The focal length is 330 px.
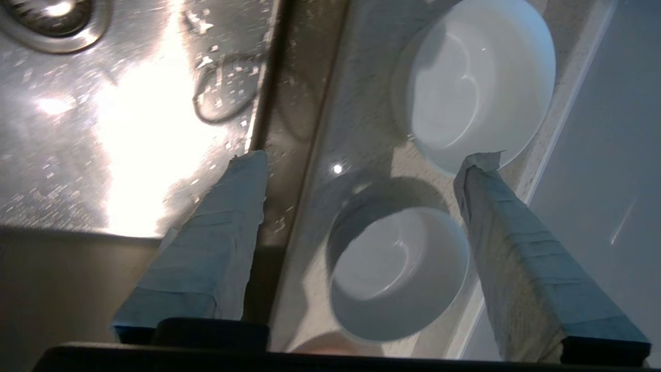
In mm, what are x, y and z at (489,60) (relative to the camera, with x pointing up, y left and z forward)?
(109, -134, 284)

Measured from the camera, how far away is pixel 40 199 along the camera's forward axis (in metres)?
0.389

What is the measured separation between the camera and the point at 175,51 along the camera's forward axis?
383 mm

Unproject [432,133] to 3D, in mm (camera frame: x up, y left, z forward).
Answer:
(47, -87, 289)

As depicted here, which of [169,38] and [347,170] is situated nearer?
[347,170]

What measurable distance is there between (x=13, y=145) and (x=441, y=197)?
0.464 m

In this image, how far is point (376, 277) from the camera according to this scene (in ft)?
1.040

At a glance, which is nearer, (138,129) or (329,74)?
(329,74)

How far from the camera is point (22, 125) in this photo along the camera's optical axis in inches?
14.30

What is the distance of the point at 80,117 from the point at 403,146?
36.5cm

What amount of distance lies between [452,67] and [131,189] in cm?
39.1

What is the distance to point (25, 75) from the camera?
348mm

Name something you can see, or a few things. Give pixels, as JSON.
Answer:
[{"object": "wall", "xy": [609, 155]}]

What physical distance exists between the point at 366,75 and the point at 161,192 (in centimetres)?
31.2

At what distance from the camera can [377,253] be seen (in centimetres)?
30.9

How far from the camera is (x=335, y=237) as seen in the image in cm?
28.7

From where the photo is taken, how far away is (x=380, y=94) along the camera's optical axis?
26.4cm
